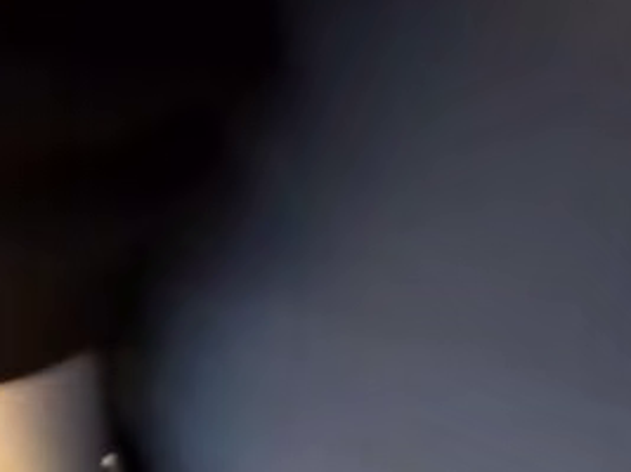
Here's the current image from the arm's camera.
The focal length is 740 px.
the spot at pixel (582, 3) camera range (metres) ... 0.065
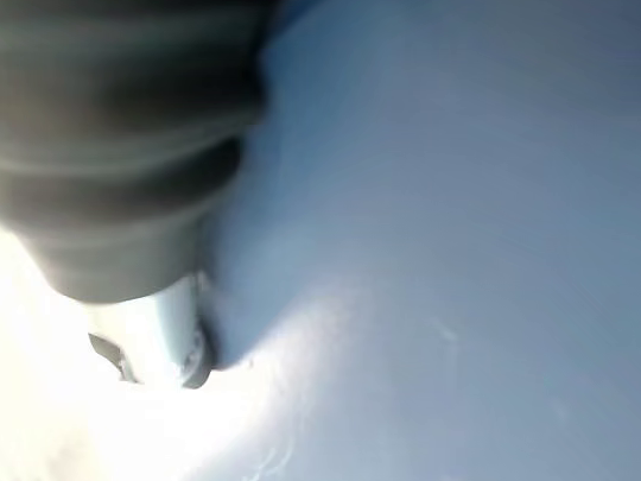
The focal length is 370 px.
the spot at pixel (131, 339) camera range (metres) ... 0.142
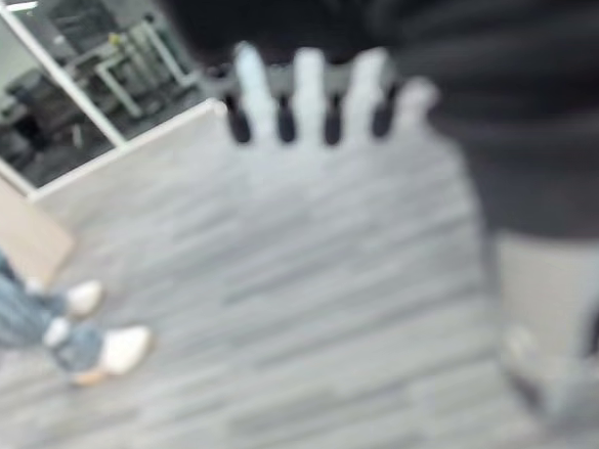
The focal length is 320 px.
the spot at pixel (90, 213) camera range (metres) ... 1.463
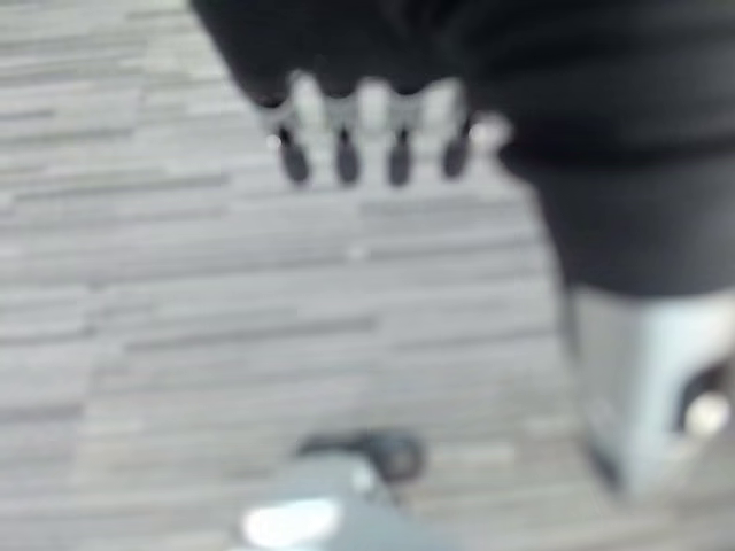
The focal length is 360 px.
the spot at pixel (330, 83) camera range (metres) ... 0.095
